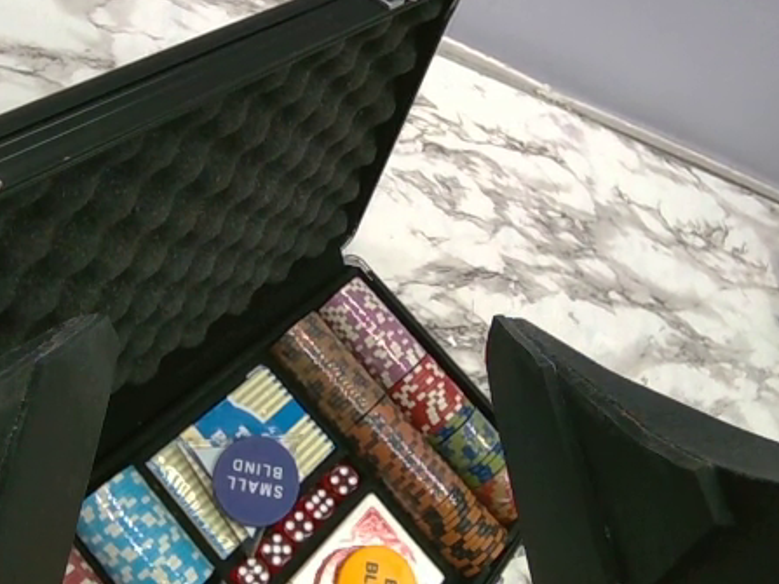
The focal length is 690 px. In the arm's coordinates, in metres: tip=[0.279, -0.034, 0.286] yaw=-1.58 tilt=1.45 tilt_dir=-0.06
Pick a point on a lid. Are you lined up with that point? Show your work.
Lid: pixel (187, 190)
Spot straight below the gripper: (136, 519)
Gap right in the image ≈ -0.015 m, ignoring height (the point only appears right of the landing spot because of the viewpoint)
Gap up in the image ≈ 0.104 m
Image right, in the arm's axes = (cos(yaw), sin(yaw)) = (cos(-1.58), sin(-1.58)) = (-0.009, -1.000)
Image up, in the arm's axes = (-sin(yaw), cos(yaw)) = (1.000, -0.009)
Move = gap right × image right + gap up × image up = -0.015 × (-0.009, -1.000) + 0.104 × (1.000, -0.009) = (0.104, 0.014) m
Goal = tip + move = (0.279, -0.034) + (0.104, 0.014) = (0.383, -0.020) m
Length of the move = √(0.104² + 0.014²) = 0.105 m
Lined up (within 0.02 m)? 0.105 ≥ 0.02, so no
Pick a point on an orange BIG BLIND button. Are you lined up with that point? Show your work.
Orange BIG BLIND button: pixel (377, 583)
Spot straight below the gripper: (136, 519)
Gap right in the image ≈ 0.133 m
Gap up in the image ≈ -0.021 m
Image right, in the arm's axes = (cos(yaw), sin(yaw)) = (cos(-1.58), sin(-1.58)) = (-0.009, -1.000)
Image up, in the arm's axes = (-sin(yaw), cos(yaw)) = (1.000, -0.009)
Move = gap right × image right + gap up × image up = 0.133 × (-0.009, -1.000) + (-0.021) × (1.000, -0.009) = (-0.022, -0.133) m
Goal = tip + move = (0.279, -0.034) + (-0.022, -0.133) = (0.257, -0.167) m
Length of the move = √((-0.022)² + (-0.133)²) = 0.135 m
Lined up (within 0.02 m)? 0.135 ≥ 0.02, so no
